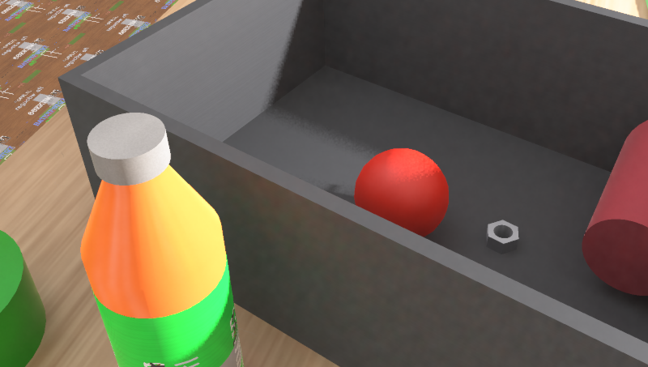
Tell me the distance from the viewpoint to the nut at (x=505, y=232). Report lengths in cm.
48.9 cm
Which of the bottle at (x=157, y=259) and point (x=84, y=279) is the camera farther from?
point (x=84, y=279)
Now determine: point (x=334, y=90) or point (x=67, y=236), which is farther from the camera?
point (x=334, y=90)
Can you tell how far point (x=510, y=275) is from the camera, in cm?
46.5 cm
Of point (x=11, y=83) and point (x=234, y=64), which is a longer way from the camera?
point (x=11, y=83)
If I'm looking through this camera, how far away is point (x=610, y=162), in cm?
53.4 cm
